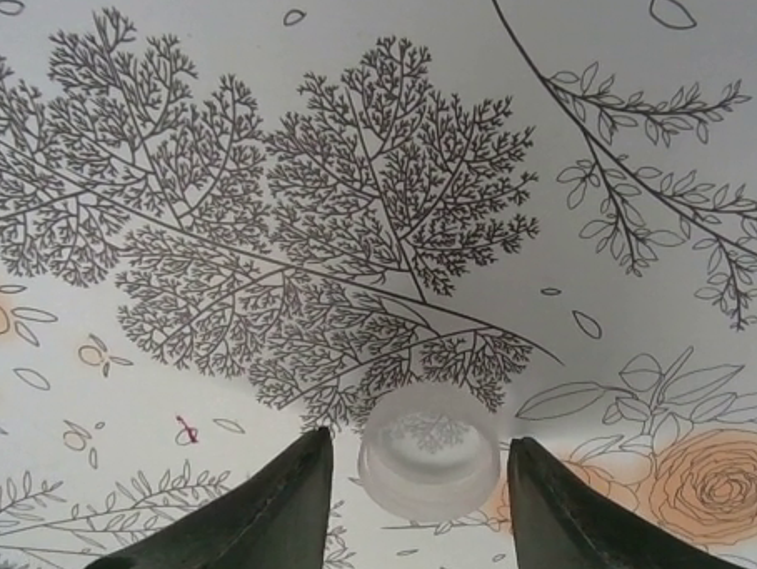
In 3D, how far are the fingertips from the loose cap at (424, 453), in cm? 0.6
